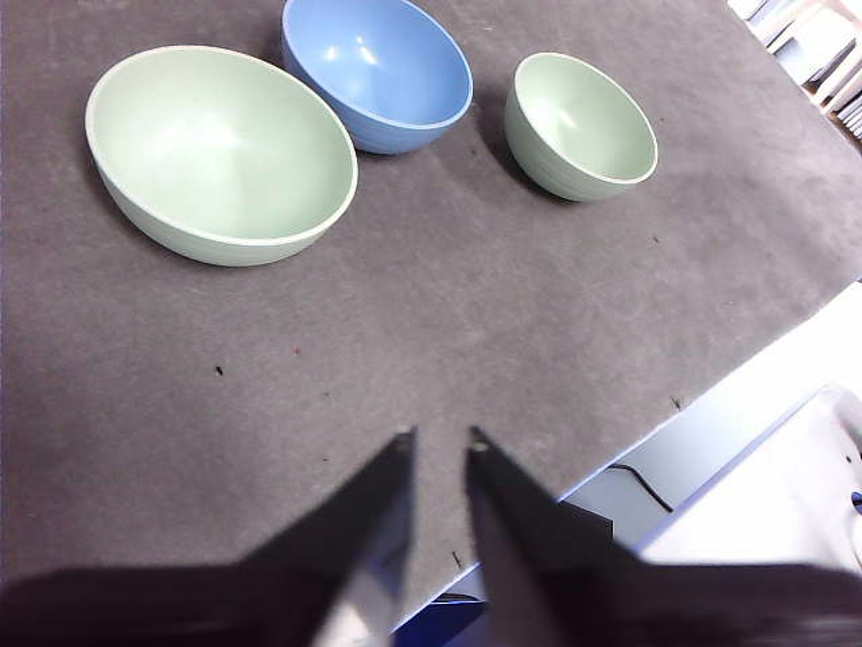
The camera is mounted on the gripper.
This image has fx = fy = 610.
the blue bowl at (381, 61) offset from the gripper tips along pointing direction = 40.8 cm
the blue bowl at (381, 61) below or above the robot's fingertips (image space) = above
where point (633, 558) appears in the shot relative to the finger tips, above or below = below
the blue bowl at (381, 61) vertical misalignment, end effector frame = 9.6 cm up
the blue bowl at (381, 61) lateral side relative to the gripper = left
